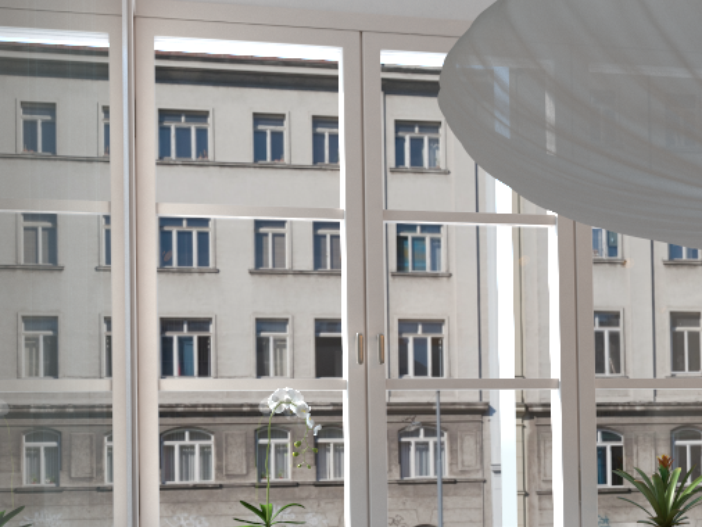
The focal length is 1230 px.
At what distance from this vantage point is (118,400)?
229cm

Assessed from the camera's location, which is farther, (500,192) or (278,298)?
(278,298)

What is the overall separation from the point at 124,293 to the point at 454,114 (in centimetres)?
127

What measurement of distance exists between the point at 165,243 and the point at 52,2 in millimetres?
61197

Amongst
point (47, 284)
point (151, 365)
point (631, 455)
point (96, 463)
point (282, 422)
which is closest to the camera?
point (47, 284)

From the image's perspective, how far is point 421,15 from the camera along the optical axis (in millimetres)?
4017

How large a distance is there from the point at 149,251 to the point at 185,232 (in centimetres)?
5822

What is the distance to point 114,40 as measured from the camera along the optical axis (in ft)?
7.78

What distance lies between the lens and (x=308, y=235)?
60452 mm

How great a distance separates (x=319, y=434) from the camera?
193ft

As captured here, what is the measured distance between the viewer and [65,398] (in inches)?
41.4

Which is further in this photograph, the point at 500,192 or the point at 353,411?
the point at 500,192

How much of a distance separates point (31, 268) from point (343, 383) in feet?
9.94

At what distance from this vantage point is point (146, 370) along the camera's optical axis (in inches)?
146

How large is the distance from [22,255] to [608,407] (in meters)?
53.9

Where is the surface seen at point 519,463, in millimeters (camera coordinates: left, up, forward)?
(-7508, -8913, 53911)

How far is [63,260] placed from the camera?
1.05m

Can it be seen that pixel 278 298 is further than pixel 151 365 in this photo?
Yes

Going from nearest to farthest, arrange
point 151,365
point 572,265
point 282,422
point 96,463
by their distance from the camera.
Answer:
point 96,463, point 151,365, point 572,265, point 282,422

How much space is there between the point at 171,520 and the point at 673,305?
25.9 meters

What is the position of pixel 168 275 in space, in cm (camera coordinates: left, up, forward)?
(886, -66, 6133)

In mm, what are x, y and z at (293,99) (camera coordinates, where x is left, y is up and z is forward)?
(2703, 7814, 61225)

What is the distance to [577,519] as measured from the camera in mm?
3825
